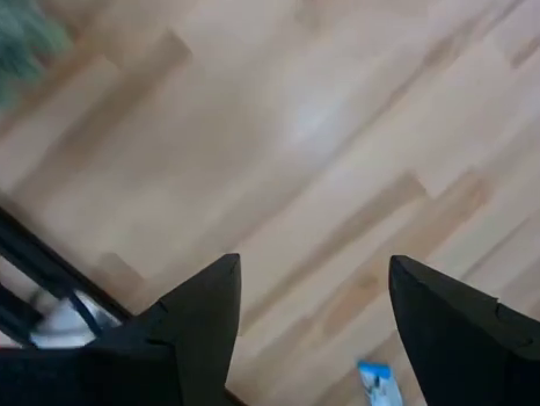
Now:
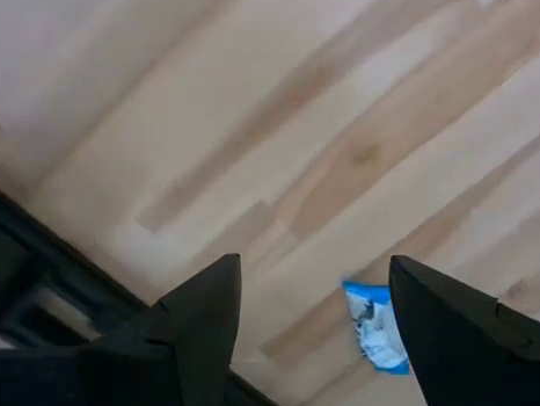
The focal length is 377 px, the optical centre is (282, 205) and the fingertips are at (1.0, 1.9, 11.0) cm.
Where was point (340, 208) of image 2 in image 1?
[354, 315]
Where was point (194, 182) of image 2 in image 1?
[259, 307]
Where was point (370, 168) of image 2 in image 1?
[373, 290]
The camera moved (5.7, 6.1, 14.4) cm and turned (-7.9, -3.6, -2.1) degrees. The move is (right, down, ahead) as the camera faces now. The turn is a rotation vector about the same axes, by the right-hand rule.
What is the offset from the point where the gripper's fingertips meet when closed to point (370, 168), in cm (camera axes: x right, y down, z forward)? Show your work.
Same point in image 1: (373, 290)
Lens distortion: small
Corrected for the turn = (373, 290) rotated by (7.9, 3.6, 2.1) degrees = (394, 241)
Shift in y = 241 − 168 = 73 px
Pixels from centre = 241 − 205 = 36 px
Depth = (focal length × move down − pixels from centre × move ahead) ÷ shift = (377 × 6.1 − 36 × 14.4) ÷ 73 = (2299.7 − 518.4) ÷ 73 = 1781.3 ÷ 73 = 24.4 cm
Right of the camera = (x − centre x) × depth ÷ focal length = (370 − 282) × 24.4 ÷ 377 = 5.7 cm
Down from the camera = (y − centre y) × depth ÷ focal length = (168 − 205) × 24.4 ÷ 377 = -2.4 cm
Offset = (right, down, depth) − fingertips = (5.7, -2.4, 24.4) − (1.0, 1.9, 11.0) = (4.7, -4.3, 13.4) cm
Would closing now pinch that exact spot? no
